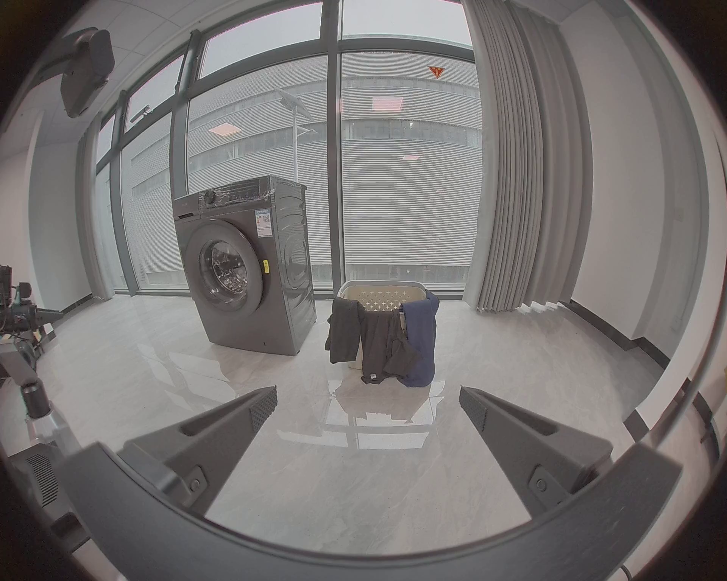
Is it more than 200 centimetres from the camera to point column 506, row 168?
no
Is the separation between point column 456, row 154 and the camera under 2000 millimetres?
yes
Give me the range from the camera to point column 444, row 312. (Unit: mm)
1338 millimetres from the camera.
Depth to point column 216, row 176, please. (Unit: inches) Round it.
Roughly 50 inches from the viewpoint.
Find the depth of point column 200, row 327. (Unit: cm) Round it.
Roughly 114 centimetres.
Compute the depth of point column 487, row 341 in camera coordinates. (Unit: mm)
Maybe 1004 millimetres.
